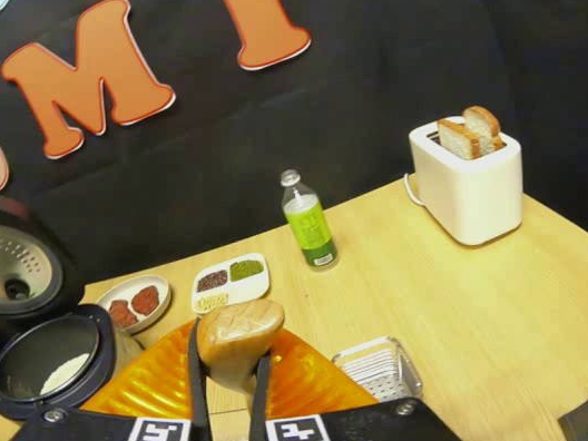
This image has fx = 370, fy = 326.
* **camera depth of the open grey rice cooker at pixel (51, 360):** 46 centimetres.
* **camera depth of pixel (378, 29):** 69 centimetres.
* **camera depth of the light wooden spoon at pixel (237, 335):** 11 centimetres.
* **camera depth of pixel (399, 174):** 89 centimetres.
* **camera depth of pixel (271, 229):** 90 centimetres.
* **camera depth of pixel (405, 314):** 51 centimetres.
